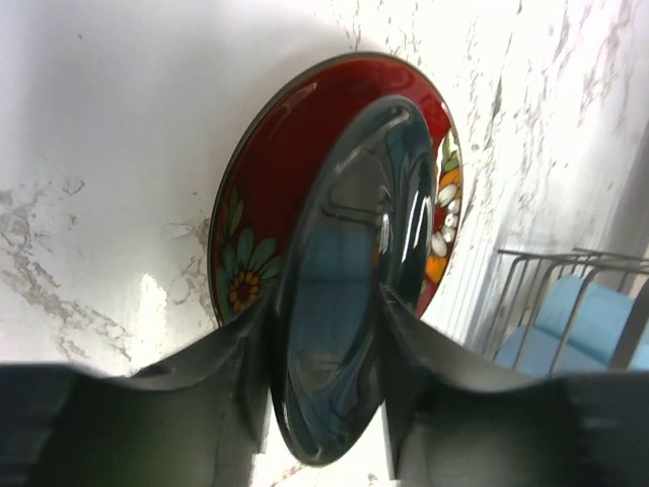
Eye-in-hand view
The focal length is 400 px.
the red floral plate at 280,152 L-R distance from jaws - Left by 1.6 cm.
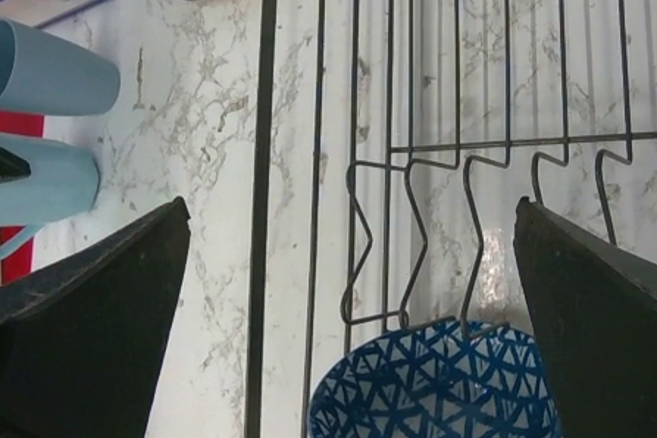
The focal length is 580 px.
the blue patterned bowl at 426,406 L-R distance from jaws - Right by 3.9 cm.
